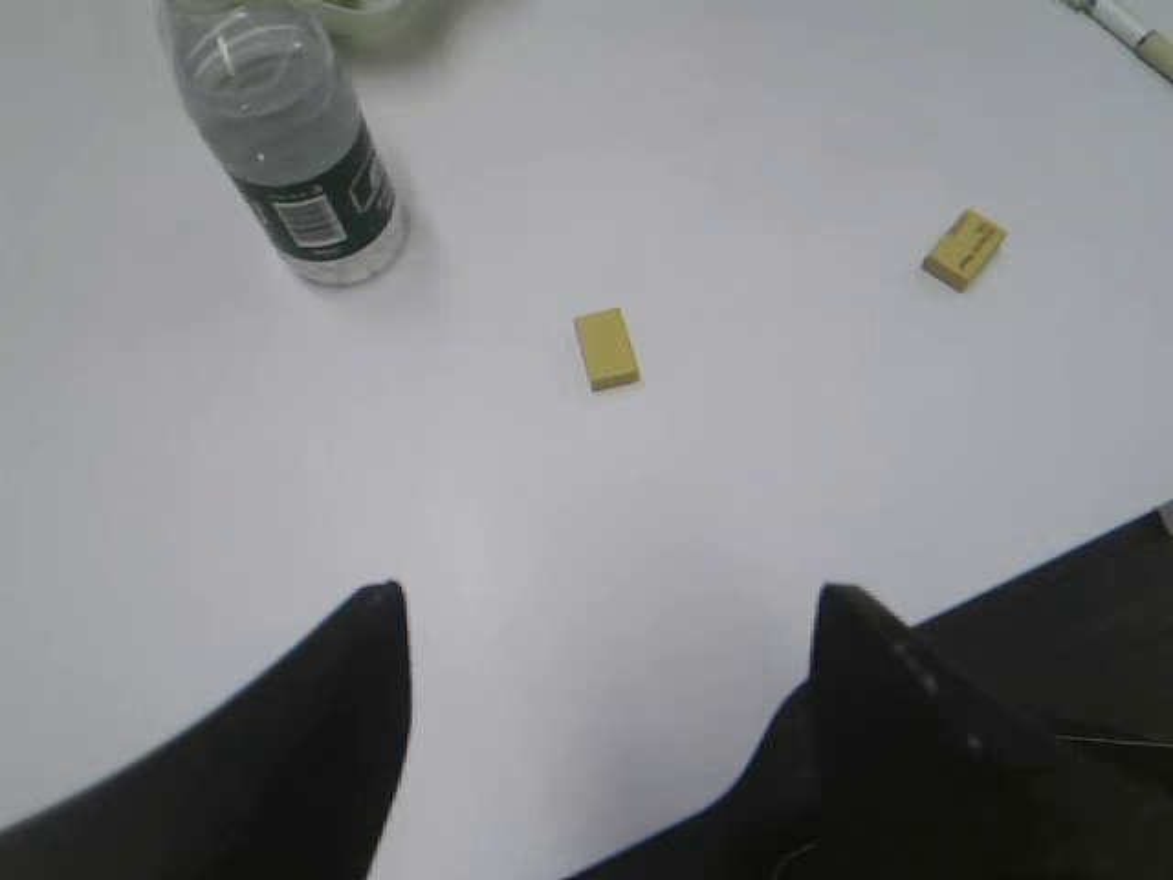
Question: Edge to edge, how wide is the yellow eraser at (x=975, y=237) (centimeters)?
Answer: roughly 2.0 cm

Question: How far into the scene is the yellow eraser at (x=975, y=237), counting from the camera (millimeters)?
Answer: The yellow eraser at (x=975, y=237) sits about 397 mm away.

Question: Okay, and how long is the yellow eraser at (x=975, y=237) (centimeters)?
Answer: Maybe 3.3 cm.

